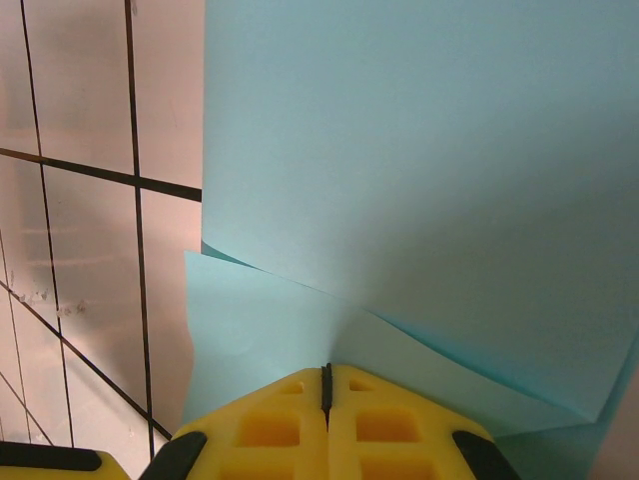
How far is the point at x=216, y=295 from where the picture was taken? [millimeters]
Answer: 121
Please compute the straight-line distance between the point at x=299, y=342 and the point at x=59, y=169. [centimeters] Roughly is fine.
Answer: 16
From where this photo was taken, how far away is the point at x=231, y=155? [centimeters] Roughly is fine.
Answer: 11
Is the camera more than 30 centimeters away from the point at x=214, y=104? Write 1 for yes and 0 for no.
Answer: 0
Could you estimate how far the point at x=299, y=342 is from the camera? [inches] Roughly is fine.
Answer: 4
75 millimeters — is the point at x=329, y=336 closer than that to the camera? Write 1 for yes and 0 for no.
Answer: 0
